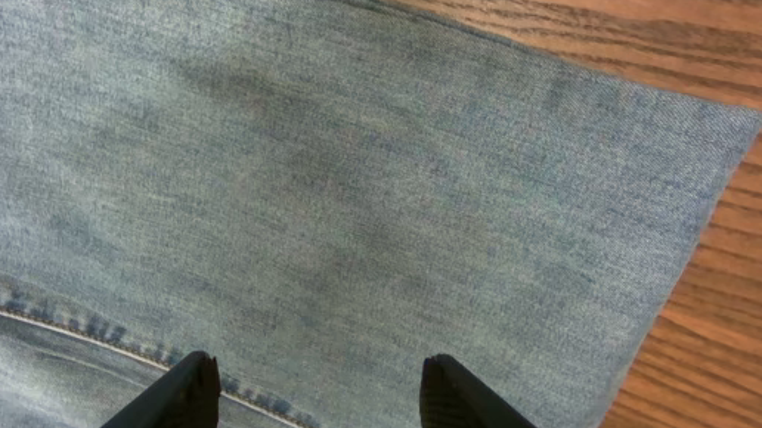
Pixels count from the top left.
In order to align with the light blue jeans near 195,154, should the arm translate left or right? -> It's left for the light blue jeans near 195,154.
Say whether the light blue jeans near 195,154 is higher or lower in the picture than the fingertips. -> In the picture, the light blue jeans near 195,154 appears higher than the fingertips.
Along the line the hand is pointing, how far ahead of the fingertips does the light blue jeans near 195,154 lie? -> 11.8 centimetres in the pointing direction.
